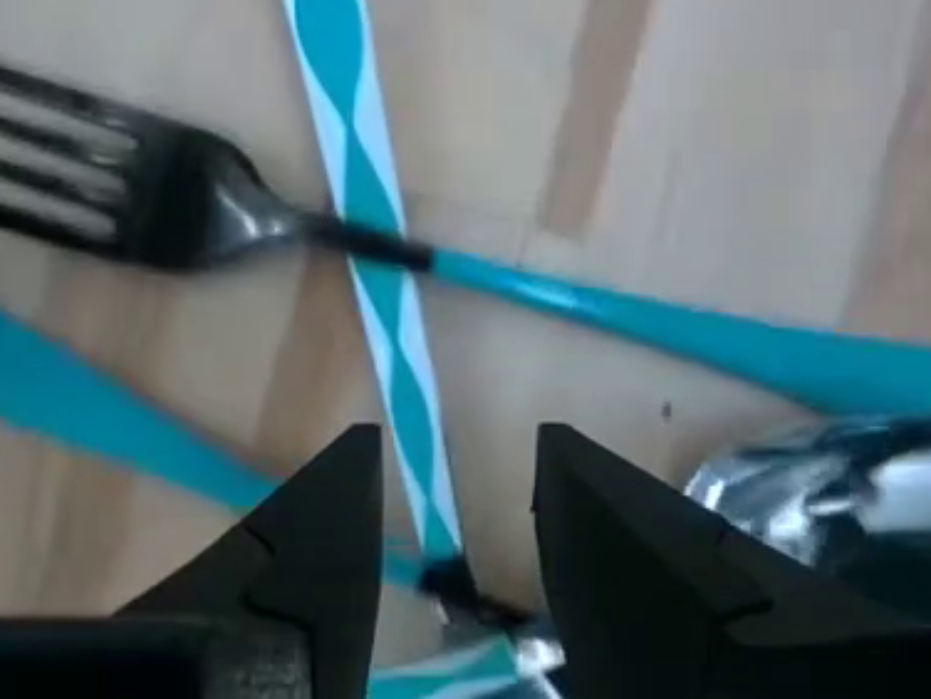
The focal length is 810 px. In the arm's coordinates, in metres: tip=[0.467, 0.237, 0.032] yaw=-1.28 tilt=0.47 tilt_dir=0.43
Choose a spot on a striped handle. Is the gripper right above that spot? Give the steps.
Striped handle: pixel (355, 194)
Spot straight below the gripper: (461, 446)
Error right in the picture ≈ -0.017 m
Error up in the picture ≈ 0.042 m
Picture right, in the arm's axes = (cos(yaw), sin(yaw)) = (cos(-1.28), sin(-1.28)) = (0.287, -0.958)
Picture up, in the arm's axes = (-sin(yaw), cos(yaw)) = (0.958, 0.287)
Move = error right · picture right + error up · picture up = -0.017 · (0.287, -0.958) + 0.042 · (0.958, 0.287) = (0.035, 0.028) m
New position = tip + move = (0.467, 0.237) + (0.035, 0.028) = (0.502, 0.265) m
Length of the move = √(0.035² + 0.028²) = 0.045 m
Lined up (within 0.02 m)? 0.045 ≥ 0.02, so no
